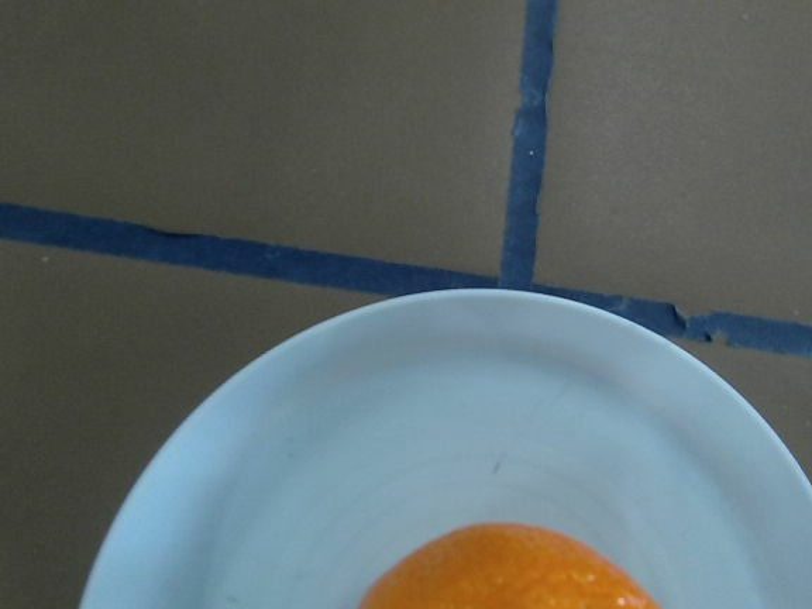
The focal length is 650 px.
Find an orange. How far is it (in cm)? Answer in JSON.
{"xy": [522, 608], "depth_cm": 12.9}
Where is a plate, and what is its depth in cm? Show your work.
Position in the image: (282, 451)
Edge pixels: (137, 483), (809, 483)
Apparent span = 809 - 137 = 672 px
Physical span ≈ 16.4 cm
Depth = focal length * physical span / apparent span = 650 * 16.4 / 672 = 15.9 cm
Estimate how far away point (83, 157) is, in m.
0.177
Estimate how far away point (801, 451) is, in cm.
18.5
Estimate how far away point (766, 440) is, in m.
0.166
